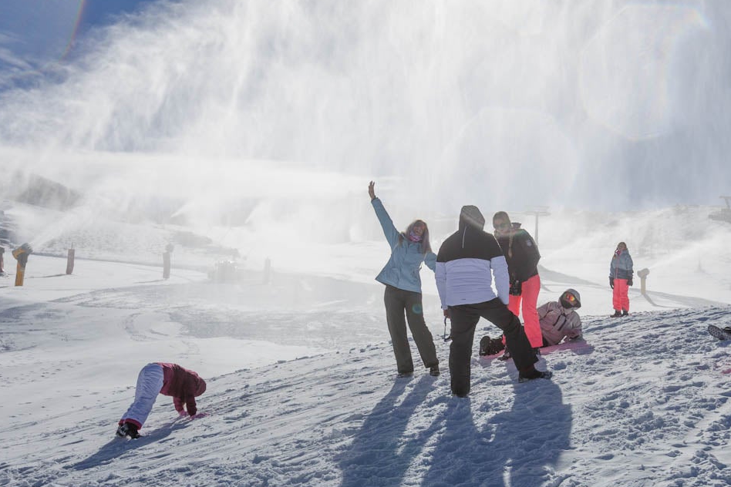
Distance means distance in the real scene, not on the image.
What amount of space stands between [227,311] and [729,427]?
2305 cm

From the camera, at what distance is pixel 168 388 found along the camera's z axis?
7335 mm

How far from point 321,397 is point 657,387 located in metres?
3.82

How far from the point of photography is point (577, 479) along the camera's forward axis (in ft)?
12.8

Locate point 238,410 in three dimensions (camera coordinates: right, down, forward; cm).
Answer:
(-148, 200, 769)

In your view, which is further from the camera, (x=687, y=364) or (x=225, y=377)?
(x=225, y=377)

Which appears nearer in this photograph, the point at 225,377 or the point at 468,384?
the point at 468,384

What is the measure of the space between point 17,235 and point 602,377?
5675 centimetres

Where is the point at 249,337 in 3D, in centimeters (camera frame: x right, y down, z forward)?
(-381, 317, 2154)

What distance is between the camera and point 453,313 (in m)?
6.31

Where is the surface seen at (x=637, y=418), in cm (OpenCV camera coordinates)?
(218, 141, 481)

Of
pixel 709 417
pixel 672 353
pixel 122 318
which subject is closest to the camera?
pixel 709 417

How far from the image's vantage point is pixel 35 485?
568cm

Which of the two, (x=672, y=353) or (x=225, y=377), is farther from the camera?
(x=225, y=377)

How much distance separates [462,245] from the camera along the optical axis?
634 centimetres

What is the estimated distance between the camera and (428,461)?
4.74 meters

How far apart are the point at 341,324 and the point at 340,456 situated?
1884 cm

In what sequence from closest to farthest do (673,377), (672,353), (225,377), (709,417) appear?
(709,417) → (673,377) → (672,353) → (225,377)

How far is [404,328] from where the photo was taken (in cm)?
764

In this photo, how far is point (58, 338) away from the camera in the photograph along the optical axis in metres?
20.5

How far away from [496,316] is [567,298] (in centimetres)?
290

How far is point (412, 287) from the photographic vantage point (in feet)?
24.3

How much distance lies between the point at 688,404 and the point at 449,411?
2144mm
